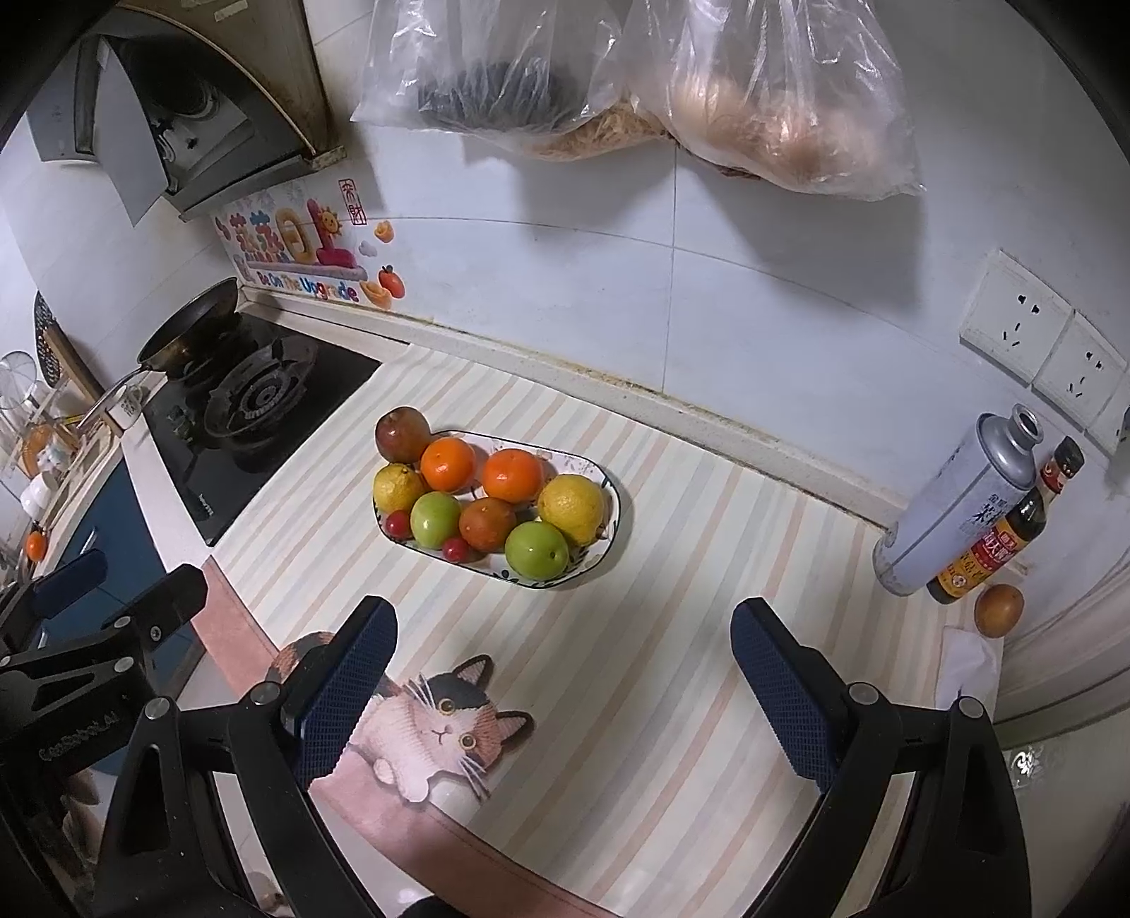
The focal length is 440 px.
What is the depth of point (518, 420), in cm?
55.2
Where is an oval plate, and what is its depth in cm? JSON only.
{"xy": [558, 463], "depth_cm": 48.0}
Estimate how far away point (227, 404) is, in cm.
60.8
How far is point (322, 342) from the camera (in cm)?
72.6
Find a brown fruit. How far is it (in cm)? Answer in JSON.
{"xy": [488, 521], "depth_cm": 40.2}
